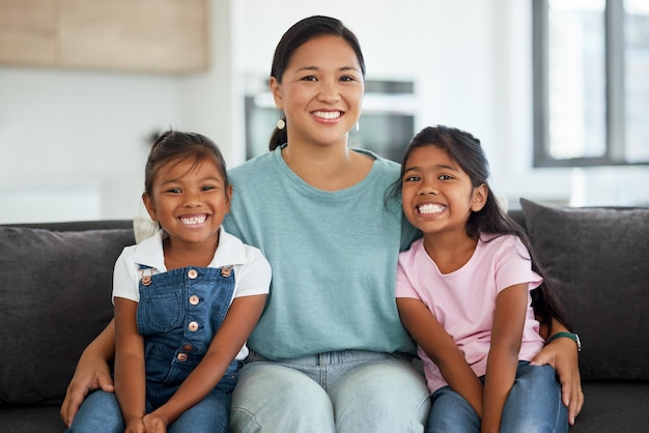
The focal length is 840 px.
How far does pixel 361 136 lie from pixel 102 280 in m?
3.58

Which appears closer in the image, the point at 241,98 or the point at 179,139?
the point at 179,139

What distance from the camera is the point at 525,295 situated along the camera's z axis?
1.82 meters

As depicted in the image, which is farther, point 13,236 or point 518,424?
point 13,236

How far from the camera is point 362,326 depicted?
1.89 m

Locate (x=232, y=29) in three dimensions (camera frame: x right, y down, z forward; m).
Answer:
(-0.55, -1.12, 5.04)

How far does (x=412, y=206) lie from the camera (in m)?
1.90

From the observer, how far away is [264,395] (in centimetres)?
167

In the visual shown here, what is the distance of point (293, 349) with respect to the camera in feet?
6.15

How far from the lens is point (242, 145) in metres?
5.10

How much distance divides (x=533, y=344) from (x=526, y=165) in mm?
4324

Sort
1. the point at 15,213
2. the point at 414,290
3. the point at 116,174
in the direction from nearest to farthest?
the point at 414,290 < the point at 15,213 < the point at 116,174

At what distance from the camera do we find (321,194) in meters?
1.96

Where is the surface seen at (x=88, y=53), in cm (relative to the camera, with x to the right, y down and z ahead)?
(-138, -95, 493)

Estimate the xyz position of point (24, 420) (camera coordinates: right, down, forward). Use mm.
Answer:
(-656, 445, 1846)

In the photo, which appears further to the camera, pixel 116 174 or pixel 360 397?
pixel 116 174

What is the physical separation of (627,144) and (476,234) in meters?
4.02

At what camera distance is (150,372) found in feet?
5.87

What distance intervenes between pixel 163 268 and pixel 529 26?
478 cm

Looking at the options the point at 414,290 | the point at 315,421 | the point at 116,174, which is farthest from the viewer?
the point at 116,174

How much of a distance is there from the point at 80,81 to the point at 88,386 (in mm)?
3789

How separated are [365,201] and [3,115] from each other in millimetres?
3589

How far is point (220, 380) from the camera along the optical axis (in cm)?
179
